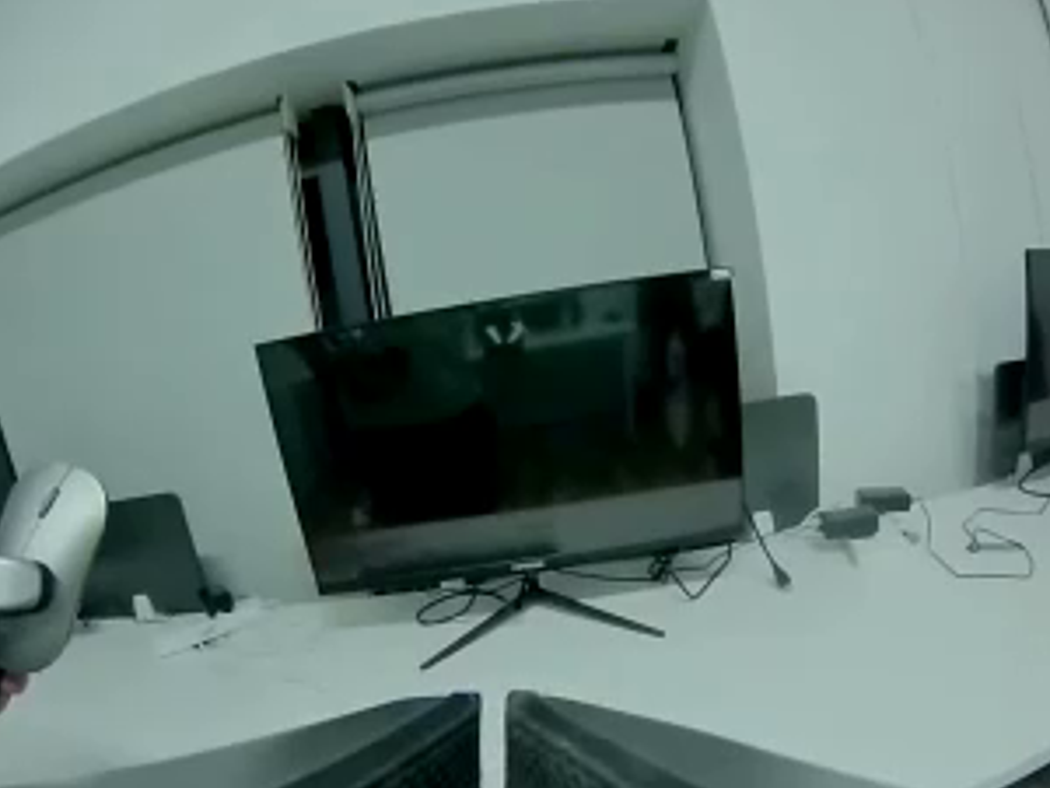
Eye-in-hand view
Looking at this photo, what's the depth of the monitor at pixel <540, 432>? Tell me briefly.
The depth at the monitor at pixel <540, 432> is 66.5 cm.
To pick up the monitor at pixel <540, 432>, how wide is it across? Tell me briefly.
The monitor at pixel <540, 432> is roughly 35.4 cm across.
Longest side of the monitor at pixel <540, 432> — how long? Use a full sentence.
The actual length of the monitor at pixel <540, 432> is close to 60.4 cm.
